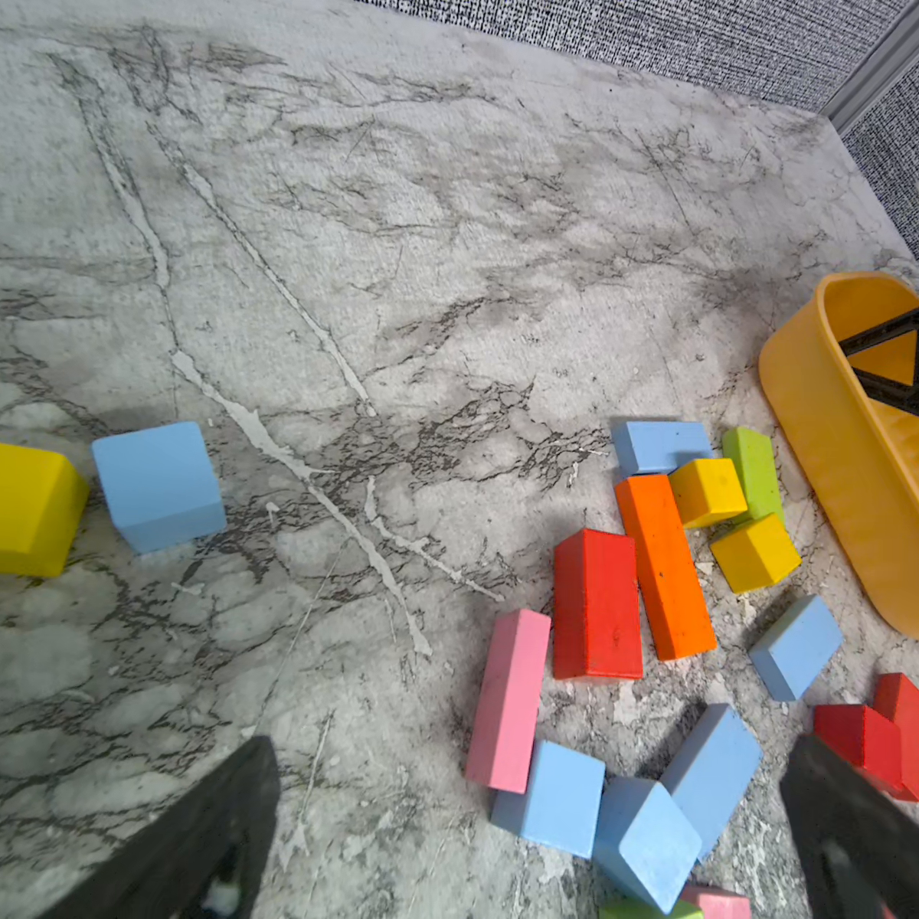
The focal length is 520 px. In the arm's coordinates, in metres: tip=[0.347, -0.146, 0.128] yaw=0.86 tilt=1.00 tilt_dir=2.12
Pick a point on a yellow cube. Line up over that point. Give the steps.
Yellow cube: pixel (703, 483)
Going straight down, the gripper lands at: (387, 748)
Gap right in the picture ~ 0.144 m
Gap up in the picture ~ 0.115 m
Picture right, in the arm's axes = (cos(yaw), sin(yaw)) = (cos(0.86), sin(0.86)) = (0.652, 0.758)
Picture up, in the arm's axes = (-sin(yaw), cos(yaw)) = (-0.758, 0.652)
Move = gap right * picture right + gap up * picture up = 0.144 * (0.652, 0.758) + 0.115 * (-0.758, 0.652) = (0.007, 0.184) m
Target = tip + move = (0.347, -0.146) + (0.007, 0.184) = (0.354, 0.038) m
Distance to move = sqrt(0.007**2 + 0.184**2) = 0.184 m
Already lined up (within 0.02 m)? 0.184 >= 0.02, so no
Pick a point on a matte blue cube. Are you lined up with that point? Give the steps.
Matte blue cube: pixel (162, 489)
Going straight down, the gripper lands at: (387, 748)
Gap right in the picture ~ -0.085 m
Gap up in the picture ~ 0.069 m
Picture right, in the arm's axes = (cos(yaw), sin(yaw)) = (cos(0.86), sin(0.86)) = (0.652, 0.758)
Picture up, in the arm's axes = (-sin(yaw), cos(yaw)) = (-0.758, 0.652)
Move = gap right * picture right + gap up * picture up = -0.085 * (0.652, 0.758) + 0.069 * (-0.758, 0.652) = (-0.108, -0.019) m
Target = tip + move = (0.347, -0.146) + (-0.108, -0.019) = (0.239, -0.165) m
Distance to move = sqrt((-0.108)**2 + (-0.019)**2) = 0.110 m
Lined up (within 0.02 m)? 0.110 >= 0.02, so no
